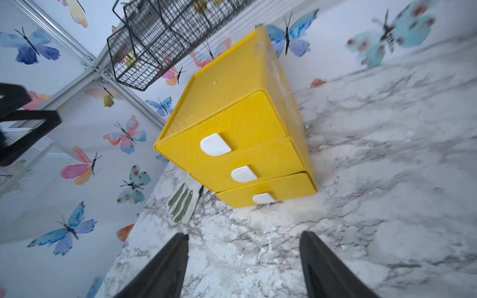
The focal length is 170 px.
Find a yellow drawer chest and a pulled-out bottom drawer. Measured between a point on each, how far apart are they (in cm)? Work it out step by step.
Yellow drawer chest: at (232, 138), depth ≈ 21.7 cm
Pulled-out bottom drawer: at (292, 186), depth ≈ 28.9 cm
Offset across the image ≈ 12.5 cm
Depth offset = 28.9 - 21.7 = 7.2 cm
Total distance = √(offset across the image² + depth offset²) = √(12.5² + 7.2²) = 14.4 cm
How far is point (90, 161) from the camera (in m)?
0.583
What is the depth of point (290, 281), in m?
0.250
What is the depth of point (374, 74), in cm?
38.9
